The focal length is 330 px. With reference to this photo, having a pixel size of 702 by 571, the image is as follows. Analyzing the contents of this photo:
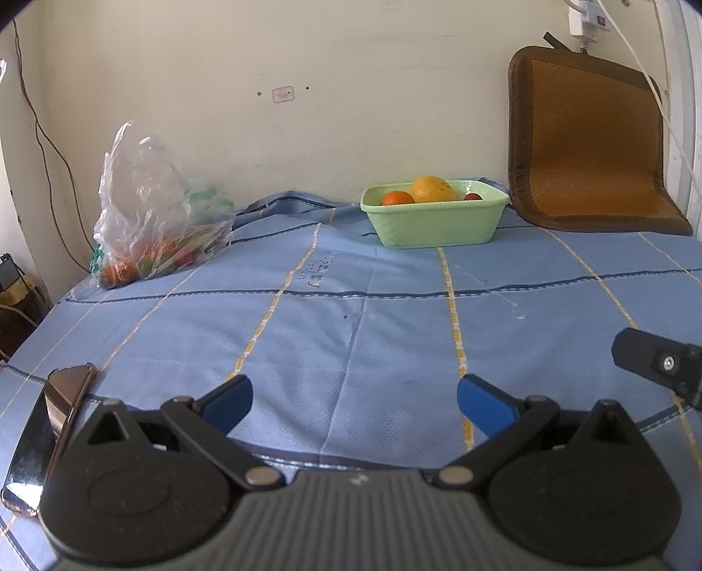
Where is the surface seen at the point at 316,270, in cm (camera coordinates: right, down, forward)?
(-4.6, -3.4, 34.2)

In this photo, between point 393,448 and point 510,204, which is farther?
point 510,204

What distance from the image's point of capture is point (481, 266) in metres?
0.304

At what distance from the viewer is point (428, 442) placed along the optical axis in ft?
0.513

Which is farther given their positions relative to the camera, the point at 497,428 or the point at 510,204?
the point at 510,204

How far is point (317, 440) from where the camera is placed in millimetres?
166

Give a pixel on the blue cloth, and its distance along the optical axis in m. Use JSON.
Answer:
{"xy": [351, 316], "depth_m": 0.260}

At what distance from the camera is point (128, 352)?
0.828 ft

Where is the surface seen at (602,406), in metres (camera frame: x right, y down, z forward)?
(0.070, 0.030, 0.071)

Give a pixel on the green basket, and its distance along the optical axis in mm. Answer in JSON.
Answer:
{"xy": [435, 219], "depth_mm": 333}

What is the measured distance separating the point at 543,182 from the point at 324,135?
14.10 inches

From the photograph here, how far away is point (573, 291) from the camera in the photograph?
244 millimetres

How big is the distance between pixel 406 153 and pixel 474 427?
16.81 inches

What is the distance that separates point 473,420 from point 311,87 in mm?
485

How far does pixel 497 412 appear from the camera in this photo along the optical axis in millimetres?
104

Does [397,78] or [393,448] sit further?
[397,78]

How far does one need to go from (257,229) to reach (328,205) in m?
0.116

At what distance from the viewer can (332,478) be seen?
0.056 meters

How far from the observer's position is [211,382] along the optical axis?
212mm
